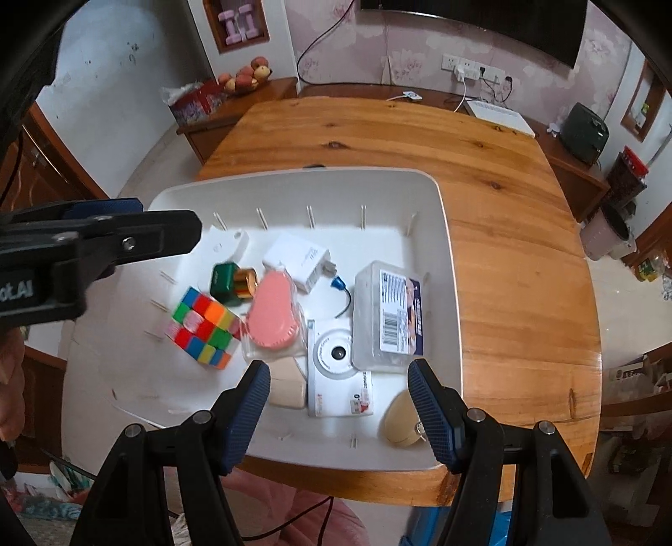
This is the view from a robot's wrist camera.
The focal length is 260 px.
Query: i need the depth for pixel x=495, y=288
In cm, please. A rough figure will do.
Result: ~25 centimetres
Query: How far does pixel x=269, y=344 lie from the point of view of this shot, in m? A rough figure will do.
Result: ~0.21 metres
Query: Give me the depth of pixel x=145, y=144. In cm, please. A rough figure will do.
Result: ~143 centimetres
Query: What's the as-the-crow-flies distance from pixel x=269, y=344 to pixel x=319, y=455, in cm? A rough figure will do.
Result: ~10 centimetres
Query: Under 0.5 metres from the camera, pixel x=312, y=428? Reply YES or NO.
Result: YES
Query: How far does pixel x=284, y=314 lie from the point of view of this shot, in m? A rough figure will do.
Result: ~0.21 metres
